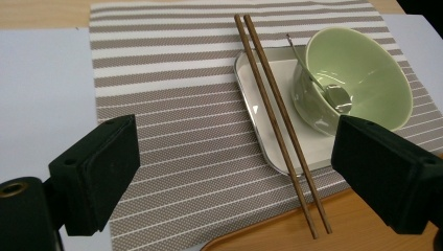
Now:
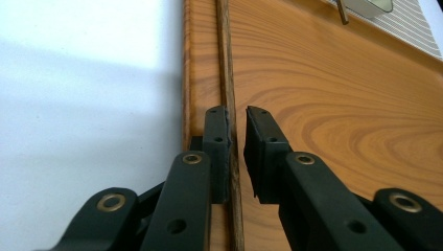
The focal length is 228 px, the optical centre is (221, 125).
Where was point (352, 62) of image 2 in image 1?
[347, 239]
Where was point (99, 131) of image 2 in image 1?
out of view
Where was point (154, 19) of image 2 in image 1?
out of view
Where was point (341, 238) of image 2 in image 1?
on the gripper
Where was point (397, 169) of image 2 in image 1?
out of view
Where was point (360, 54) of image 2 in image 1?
[354, 219]
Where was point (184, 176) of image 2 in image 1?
on the gripper
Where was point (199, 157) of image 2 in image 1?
on the gripper
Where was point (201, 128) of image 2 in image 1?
out of view
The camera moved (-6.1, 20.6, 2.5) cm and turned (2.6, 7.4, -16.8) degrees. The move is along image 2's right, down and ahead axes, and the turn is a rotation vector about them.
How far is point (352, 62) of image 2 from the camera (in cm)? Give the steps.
Same point in image 1: (347, 239)
Lens distortion: small
Corrected for the turn = (347, 239) rotated by (-2.6, -7.4, 16.8) degrees = (276, 273)
Parallax in y = 273 - 62 = 211 px
Pixels from centre = 273 - 125 = 148 px
Depth = (focal length × move down - pixels from centre × move ahead) / parallax = (228 × 20.6 - 148 × 2.5) / 211 = (4696.8 - 370) / 211 = 4326.8 / 211 = 20.5 cm
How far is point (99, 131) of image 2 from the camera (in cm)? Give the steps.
Same point in image 1: out of view, so can't triangulate
Depth by eye ≈ 9.4 cm
